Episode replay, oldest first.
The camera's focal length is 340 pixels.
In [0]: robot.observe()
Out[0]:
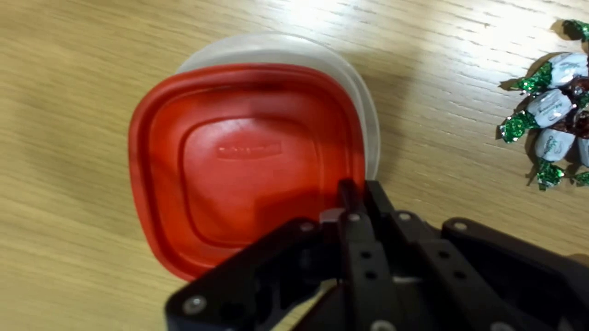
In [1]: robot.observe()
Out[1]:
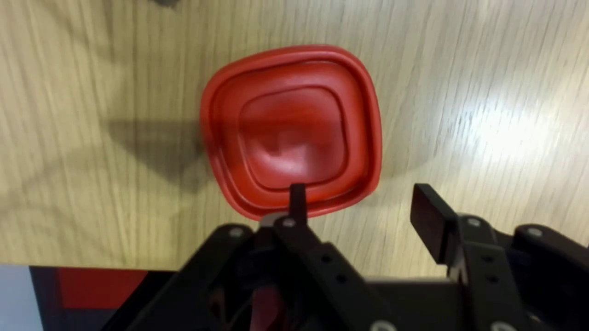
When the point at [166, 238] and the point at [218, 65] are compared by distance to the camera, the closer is the point at [218, 65].
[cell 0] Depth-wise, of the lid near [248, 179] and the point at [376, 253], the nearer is the point at [376, 253].
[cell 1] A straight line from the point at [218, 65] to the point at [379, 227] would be 16.4 cm long.
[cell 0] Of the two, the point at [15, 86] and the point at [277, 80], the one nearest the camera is the point at [277, 80].
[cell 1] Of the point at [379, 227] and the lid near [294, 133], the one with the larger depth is the point at [379, 227].
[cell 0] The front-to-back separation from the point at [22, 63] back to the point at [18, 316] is 9.1 cm.
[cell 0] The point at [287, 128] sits 17.2 cm from the camera.
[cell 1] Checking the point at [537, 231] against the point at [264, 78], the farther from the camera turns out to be the point at [264, 78].
